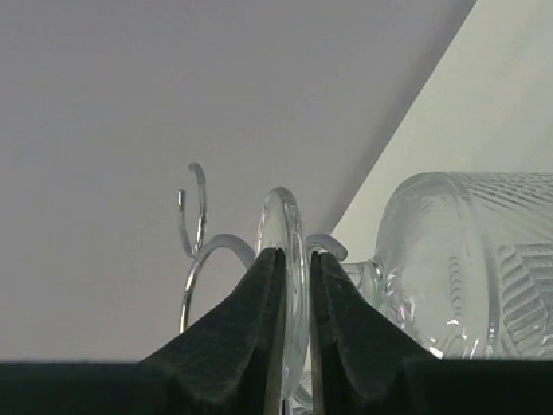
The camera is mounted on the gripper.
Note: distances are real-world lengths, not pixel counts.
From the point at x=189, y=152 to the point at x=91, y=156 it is 0.079 meters.
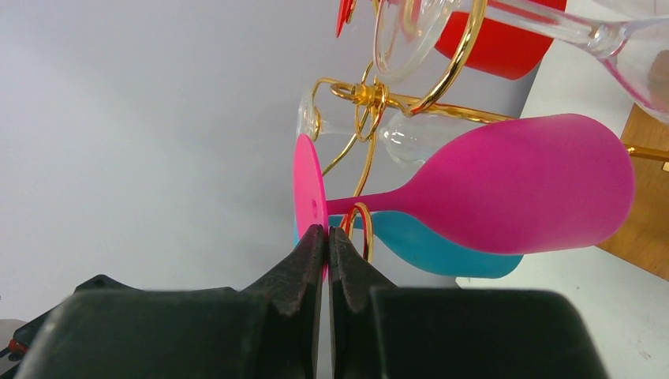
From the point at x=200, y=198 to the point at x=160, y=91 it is 0.156 meters.
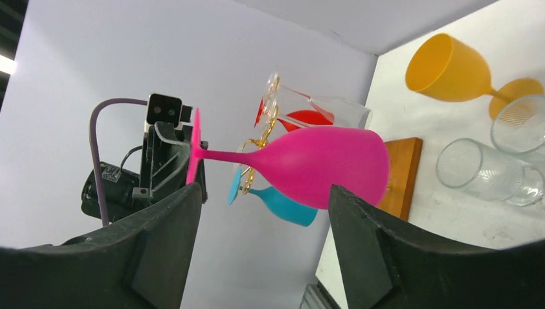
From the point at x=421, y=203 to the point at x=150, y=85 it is 0.704 meters.
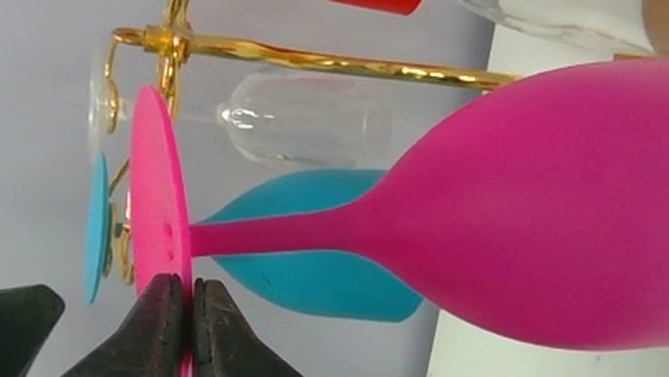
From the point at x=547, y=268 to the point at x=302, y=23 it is 0.480 meters.
